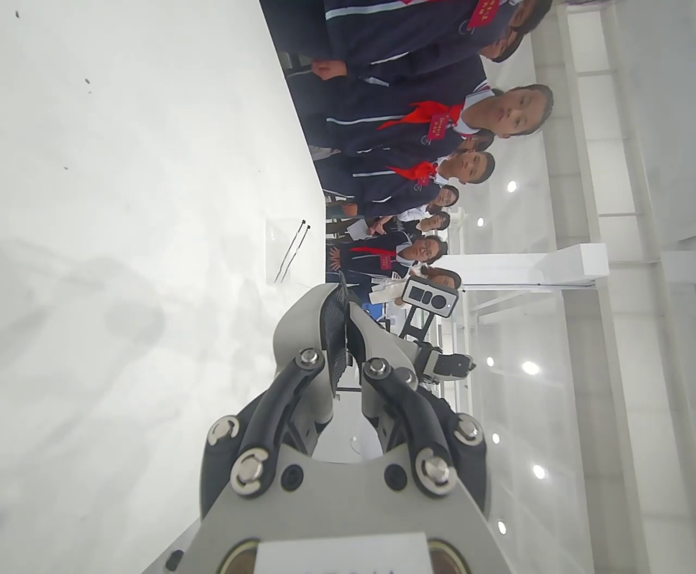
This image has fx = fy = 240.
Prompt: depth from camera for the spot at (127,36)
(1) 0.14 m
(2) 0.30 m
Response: 1

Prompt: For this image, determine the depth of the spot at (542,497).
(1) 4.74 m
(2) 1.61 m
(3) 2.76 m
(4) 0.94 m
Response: 3

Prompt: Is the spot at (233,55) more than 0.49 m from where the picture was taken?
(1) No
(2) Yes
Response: 1

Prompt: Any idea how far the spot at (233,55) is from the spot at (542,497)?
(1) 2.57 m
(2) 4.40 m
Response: 2

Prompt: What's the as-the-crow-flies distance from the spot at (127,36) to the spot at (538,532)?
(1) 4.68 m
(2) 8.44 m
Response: 1

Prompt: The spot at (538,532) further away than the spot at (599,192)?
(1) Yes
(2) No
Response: 1

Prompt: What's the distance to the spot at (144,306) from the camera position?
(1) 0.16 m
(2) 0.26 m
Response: 1

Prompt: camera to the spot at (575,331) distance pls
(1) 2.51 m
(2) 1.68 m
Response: 1

